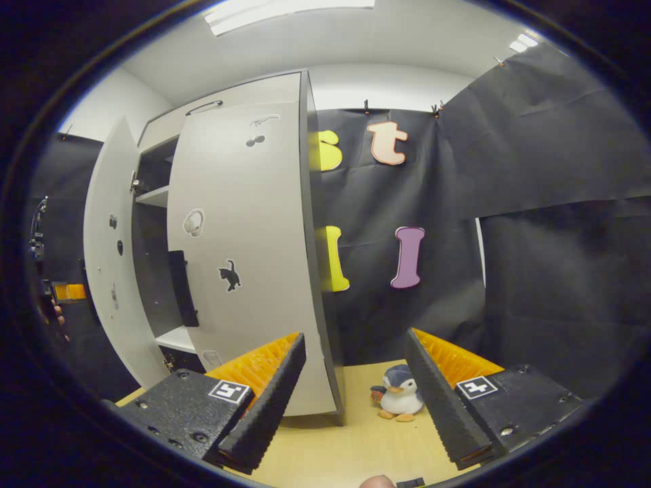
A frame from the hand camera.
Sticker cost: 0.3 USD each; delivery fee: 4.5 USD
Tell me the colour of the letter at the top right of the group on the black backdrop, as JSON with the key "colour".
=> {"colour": "pink"}
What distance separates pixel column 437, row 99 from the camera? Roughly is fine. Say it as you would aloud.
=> Eighty-eight centimetres
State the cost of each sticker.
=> 0.3 USD each
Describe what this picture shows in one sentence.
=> A fisheye view past two gripper fingers shows a pale cabinet with an open door and a plush toy on a wooden surface, with colourful letters on black sheeting behind.
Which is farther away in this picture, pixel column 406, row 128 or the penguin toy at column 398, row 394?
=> Pixel column 406, row 128
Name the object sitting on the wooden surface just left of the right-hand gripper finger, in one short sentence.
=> It is a plush penguin.
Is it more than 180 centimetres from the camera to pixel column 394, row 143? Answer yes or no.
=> No
